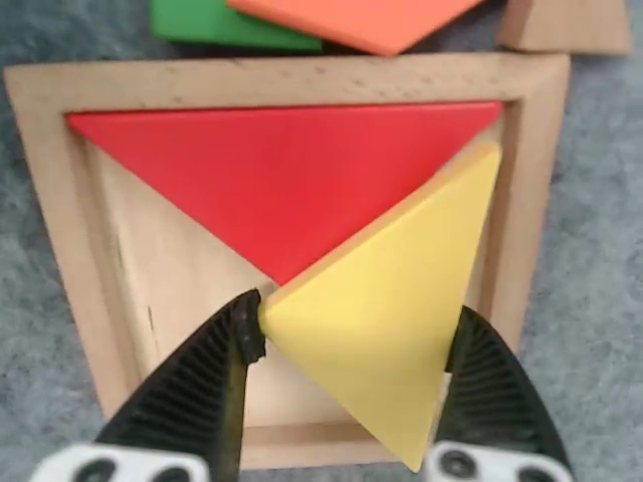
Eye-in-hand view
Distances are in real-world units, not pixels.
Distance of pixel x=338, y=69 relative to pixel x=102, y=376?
Just about 120 millimetres.
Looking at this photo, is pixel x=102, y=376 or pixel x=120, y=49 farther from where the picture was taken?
That would be pixel x=102, y=376.
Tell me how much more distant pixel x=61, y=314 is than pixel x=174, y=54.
21 millimetres more distance.
